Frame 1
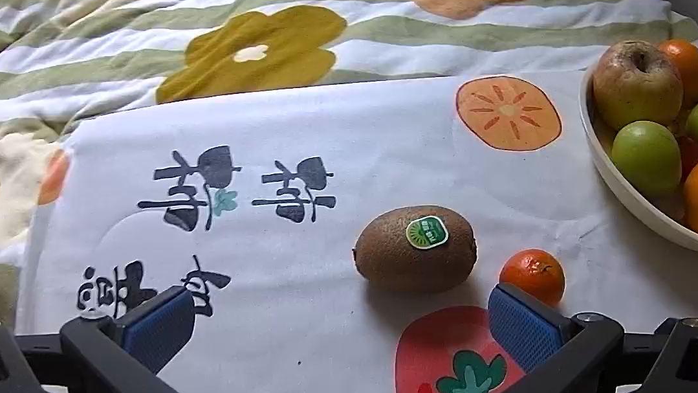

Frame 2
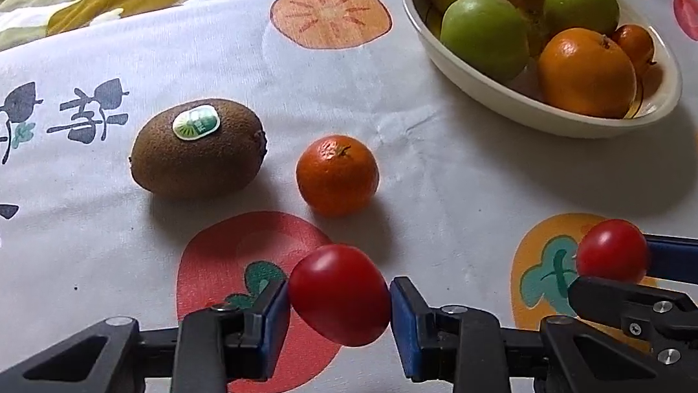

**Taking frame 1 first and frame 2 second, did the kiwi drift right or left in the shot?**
left

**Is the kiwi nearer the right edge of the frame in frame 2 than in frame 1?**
no

